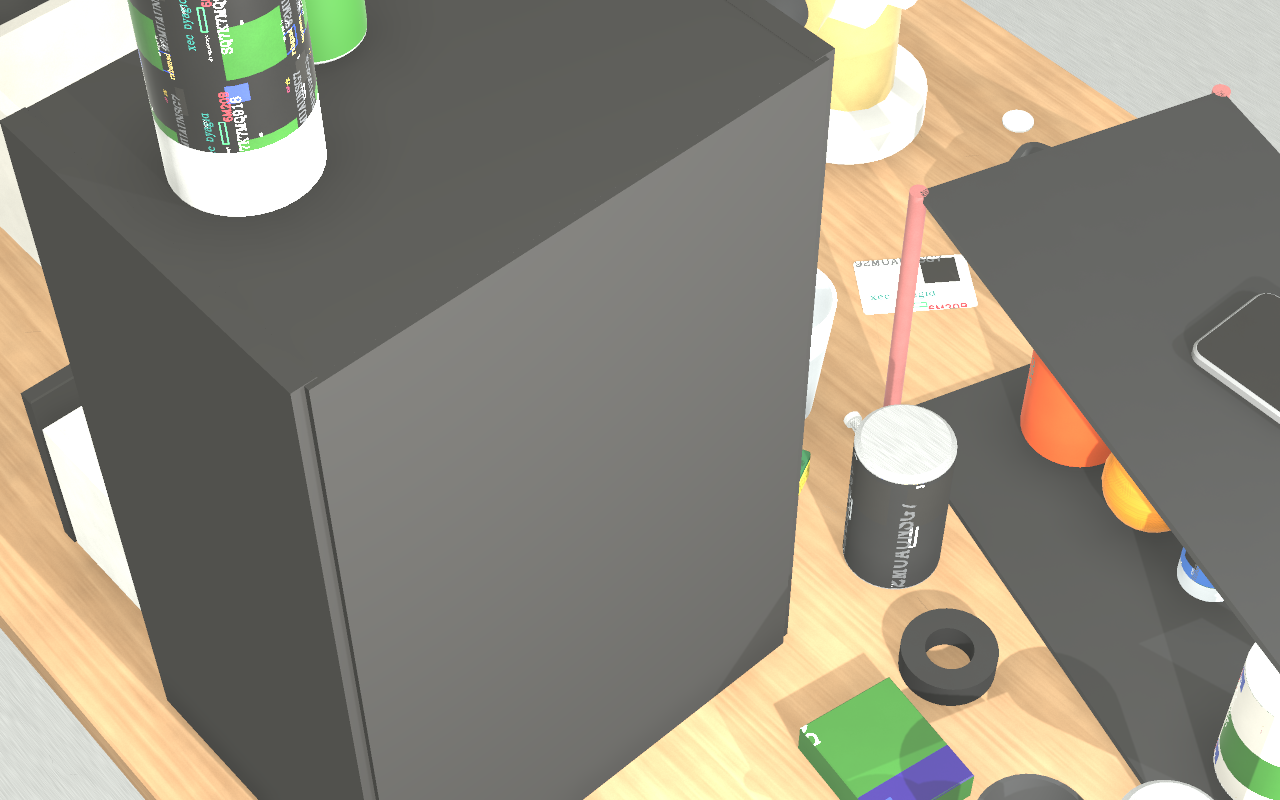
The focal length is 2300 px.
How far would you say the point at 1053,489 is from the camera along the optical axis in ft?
5.220

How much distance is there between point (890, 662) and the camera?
1505 mm

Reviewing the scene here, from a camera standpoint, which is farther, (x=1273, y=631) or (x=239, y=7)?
(x=1273, y=631)

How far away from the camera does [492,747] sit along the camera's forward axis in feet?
4.298

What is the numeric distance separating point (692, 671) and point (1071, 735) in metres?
0.248

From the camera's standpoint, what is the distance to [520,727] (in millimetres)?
1320

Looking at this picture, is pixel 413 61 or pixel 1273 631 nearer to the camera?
pixel 413 61

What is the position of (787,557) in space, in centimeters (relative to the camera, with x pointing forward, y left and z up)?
(144.0, -9.2, -9.9)

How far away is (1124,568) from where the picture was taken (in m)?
1.547

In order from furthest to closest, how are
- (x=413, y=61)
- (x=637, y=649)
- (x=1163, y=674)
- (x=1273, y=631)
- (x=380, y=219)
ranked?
(x=1163, y=674) → (x=637, y=649) → (x=1273, y=631) → (x=413, y=61) → (x=380, y=219)

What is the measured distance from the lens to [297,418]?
100.3 centimetres

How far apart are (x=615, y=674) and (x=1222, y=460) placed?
375 mm

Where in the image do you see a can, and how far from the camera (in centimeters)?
[898,495], 146.1 centimeters

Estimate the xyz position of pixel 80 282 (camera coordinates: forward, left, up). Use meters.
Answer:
(1.141, 0.278, 0.058)

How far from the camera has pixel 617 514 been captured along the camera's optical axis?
1.251m

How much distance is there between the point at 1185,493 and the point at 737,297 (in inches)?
11.79

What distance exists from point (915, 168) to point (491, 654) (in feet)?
2.333

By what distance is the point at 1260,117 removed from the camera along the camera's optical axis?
3115mm
